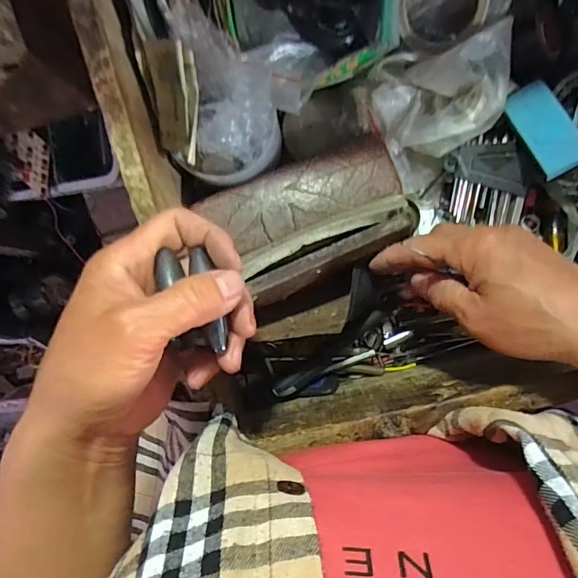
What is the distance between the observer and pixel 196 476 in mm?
213

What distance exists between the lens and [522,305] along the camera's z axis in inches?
9.55

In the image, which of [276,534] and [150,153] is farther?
[150,153]

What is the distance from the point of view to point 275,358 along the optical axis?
0.38 meters

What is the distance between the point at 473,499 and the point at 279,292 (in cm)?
18.3

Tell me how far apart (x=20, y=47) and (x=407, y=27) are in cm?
24.8

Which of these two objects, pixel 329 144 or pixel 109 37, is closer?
pixel 109 37

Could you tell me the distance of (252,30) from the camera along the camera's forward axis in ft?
1.12

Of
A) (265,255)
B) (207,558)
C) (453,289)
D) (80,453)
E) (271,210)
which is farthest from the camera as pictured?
(271,210)

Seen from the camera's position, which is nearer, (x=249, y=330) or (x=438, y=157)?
(x=249, y=330)

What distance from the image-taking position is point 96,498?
0.24 metres

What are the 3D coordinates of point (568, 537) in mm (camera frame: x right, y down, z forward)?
(101, 90, 152)

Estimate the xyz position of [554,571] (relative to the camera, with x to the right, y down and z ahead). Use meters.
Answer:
(0.098, 0.104, 0.154)

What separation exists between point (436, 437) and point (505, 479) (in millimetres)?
75

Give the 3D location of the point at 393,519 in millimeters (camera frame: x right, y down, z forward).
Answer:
(45, 99, 187)

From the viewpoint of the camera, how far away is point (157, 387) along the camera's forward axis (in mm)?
254

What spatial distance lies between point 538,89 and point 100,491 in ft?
1.24

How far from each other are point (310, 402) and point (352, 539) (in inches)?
7.02

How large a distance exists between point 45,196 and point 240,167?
534 mm

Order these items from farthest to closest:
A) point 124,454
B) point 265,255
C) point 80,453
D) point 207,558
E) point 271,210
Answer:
1. point 271,210
2. point 265,255
3. point 124,454
4. point 80,453
5. point 207,558

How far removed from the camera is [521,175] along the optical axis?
0.35m

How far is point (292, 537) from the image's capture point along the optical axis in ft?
0.58

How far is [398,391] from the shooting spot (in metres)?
0.33
